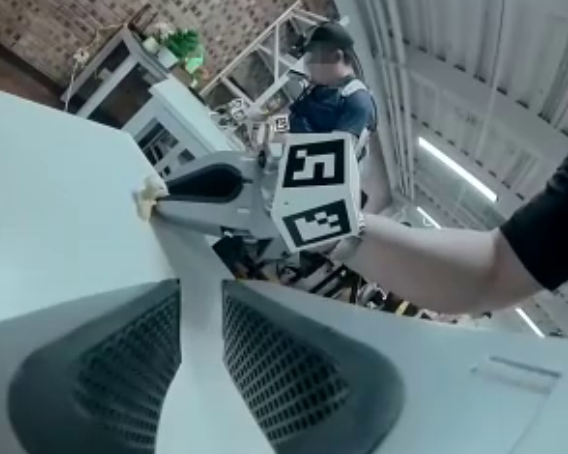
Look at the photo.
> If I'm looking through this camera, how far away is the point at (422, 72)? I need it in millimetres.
Close to 2966 millimetres.
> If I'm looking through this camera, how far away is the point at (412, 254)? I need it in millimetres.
Close to 324 millimetres.
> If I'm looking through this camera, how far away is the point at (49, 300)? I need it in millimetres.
Close to 137 millimetres.
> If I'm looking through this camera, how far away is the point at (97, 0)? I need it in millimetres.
Close to 1215 millimetres.
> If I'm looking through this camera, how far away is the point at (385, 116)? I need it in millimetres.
Close to 4252 millimetres.
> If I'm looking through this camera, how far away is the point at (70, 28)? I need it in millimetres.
Close to 1236 millimetres.
